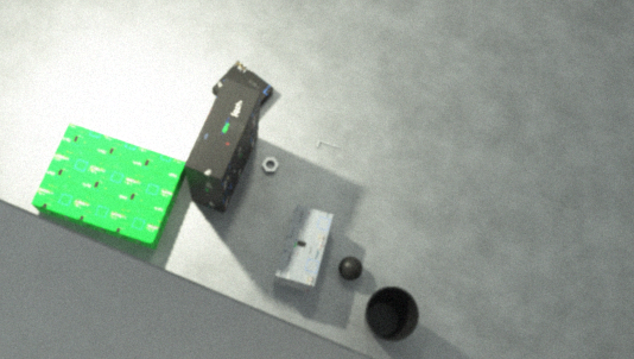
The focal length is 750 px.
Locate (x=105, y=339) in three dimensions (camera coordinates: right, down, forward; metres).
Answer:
(-0.596, 0.450, 2.164)

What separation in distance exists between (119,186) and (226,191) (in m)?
0.19

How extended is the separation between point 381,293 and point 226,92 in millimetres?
422

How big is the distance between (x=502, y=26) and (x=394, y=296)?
2.017 feet

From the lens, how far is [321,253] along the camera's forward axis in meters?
1.28

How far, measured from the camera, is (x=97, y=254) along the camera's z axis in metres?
2.23

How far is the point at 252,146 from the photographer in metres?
1.37

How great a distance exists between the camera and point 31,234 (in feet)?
7.30

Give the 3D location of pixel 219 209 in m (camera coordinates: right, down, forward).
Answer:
(-0.173, 0.053, 1.342)

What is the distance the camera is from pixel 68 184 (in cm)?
128.9

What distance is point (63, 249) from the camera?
222.2 centimetres

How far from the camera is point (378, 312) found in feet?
4.37

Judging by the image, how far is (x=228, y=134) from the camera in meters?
1.17

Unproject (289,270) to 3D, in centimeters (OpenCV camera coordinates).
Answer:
(-4.6, 15.2, 126.5)

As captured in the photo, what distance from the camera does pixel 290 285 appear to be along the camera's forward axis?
1.32 meters

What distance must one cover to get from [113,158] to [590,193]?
891mm
